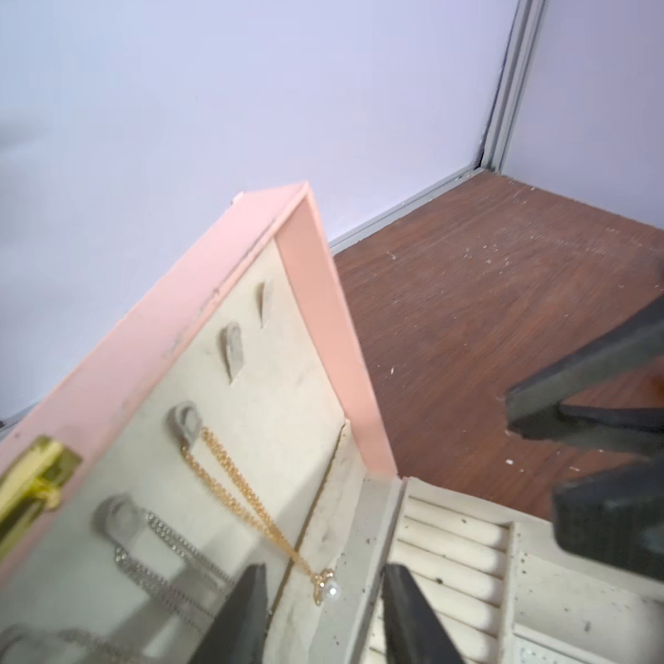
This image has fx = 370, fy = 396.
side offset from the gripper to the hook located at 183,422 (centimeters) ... left 4.2
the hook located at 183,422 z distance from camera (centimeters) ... 11.6
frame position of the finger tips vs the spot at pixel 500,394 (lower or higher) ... lower
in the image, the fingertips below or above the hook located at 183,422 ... below
